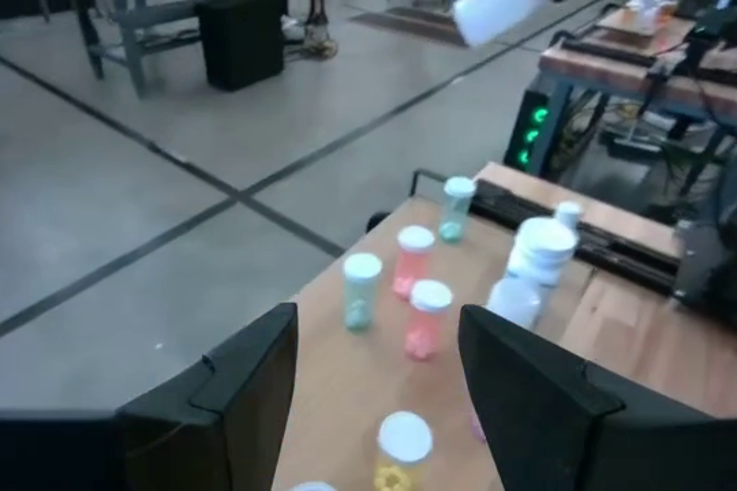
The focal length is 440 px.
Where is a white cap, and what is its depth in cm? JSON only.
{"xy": [406, 434], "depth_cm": 22.3}
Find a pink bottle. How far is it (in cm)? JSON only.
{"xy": [415, 236], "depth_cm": 35.0}
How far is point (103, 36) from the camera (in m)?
3.449
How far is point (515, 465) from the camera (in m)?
0.080
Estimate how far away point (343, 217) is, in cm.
213.7
